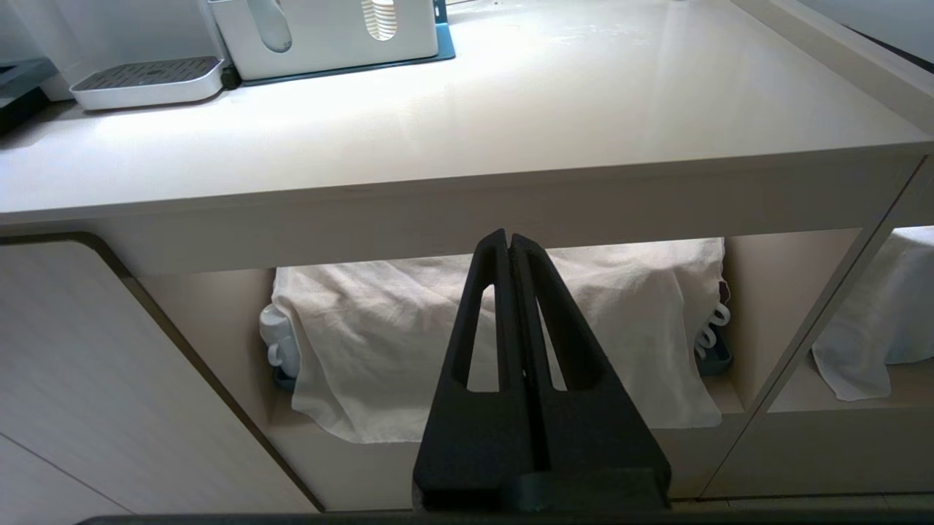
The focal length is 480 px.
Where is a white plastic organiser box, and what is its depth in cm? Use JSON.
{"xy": [329, 33], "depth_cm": 62.4}
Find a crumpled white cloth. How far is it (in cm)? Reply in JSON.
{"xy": [380, 320], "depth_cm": 78.2}
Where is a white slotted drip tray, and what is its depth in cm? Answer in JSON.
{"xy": [146, 80], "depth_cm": 62.9}
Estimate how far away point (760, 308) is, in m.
0.711
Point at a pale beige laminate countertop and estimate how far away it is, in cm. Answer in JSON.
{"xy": [511, 109], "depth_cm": 52.9}
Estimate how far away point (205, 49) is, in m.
0.672
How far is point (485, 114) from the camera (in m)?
0.526
